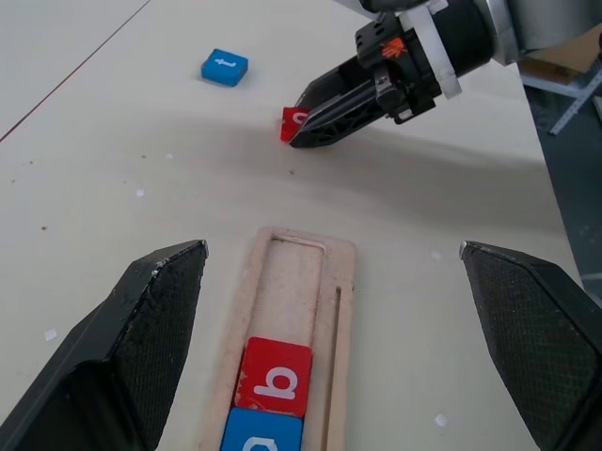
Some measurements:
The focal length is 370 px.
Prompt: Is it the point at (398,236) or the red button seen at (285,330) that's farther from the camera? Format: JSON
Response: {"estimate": null}

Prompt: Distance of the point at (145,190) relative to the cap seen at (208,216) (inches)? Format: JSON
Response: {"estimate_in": null}

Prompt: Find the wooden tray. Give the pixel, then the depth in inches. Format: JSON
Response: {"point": [299, 282], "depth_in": 8.1}

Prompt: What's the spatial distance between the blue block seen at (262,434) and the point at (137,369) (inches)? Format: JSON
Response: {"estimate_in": 4.3}

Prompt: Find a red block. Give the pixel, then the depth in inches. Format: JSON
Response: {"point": [290, 119], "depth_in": 10.3}

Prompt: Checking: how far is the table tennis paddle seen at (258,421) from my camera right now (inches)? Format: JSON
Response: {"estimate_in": null}

